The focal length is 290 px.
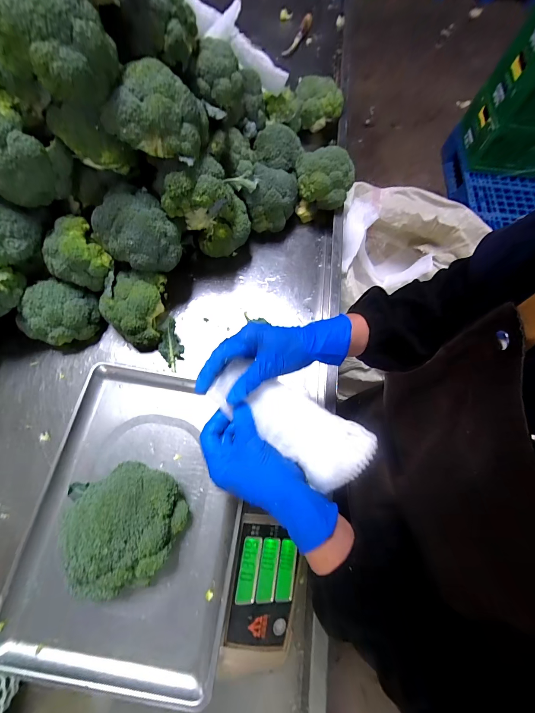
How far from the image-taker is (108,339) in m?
0.55

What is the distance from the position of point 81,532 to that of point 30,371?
14.83 inches

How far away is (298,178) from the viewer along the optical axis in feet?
2.04

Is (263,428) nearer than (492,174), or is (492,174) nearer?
(263,428)

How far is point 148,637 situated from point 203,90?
0.77 meters

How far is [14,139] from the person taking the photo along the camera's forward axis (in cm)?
36.1

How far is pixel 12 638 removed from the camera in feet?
1.02

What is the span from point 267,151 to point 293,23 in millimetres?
946

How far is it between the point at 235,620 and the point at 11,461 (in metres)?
0.43

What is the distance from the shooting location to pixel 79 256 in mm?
448

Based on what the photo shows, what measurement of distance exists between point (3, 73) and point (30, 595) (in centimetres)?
60.6

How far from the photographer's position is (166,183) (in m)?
0.45

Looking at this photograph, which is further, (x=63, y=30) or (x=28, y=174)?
(x=28, y=174)

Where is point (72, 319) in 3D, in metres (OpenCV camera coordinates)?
(-0.329, -0.063, 0.486)

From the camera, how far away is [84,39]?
0.31 meters

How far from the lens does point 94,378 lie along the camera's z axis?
0.41m

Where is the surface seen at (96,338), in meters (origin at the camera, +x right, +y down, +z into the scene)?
(-0.327, -0.034, 0.552)

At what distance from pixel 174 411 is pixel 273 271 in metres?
0.37

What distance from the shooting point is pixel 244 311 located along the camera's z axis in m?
0.57

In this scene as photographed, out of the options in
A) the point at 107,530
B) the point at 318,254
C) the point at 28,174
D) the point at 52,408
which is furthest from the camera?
the point at 318,254

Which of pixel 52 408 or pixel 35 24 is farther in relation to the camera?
pixel 52 408

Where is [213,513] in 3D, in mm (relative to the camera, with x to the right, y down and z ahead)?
(-68, 198, 370)

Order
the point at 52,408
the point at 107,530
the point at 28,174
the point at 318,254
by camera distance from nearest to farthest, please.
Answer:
the point at 107,530, the point at 28,174, the point at 52,408, the point at 318,254
